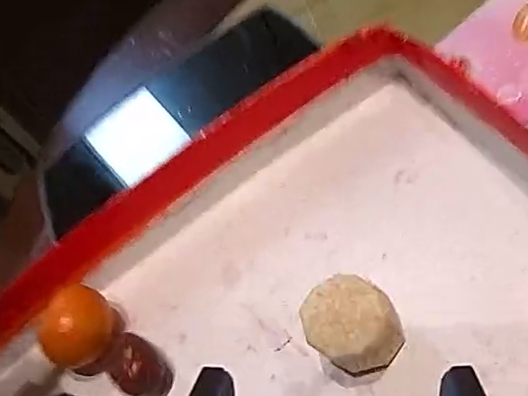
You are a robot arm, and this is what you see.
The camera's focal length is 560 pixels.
(1) Would someone who claims the red-rimmed white tray seen at (516, 136) lies right of the image centre be mistaken?
Solution: No
(2) Sliding the camera sideways to centre the beige octagonal block seen at (351, 327), which way should it move, left or right?
Solution: Right
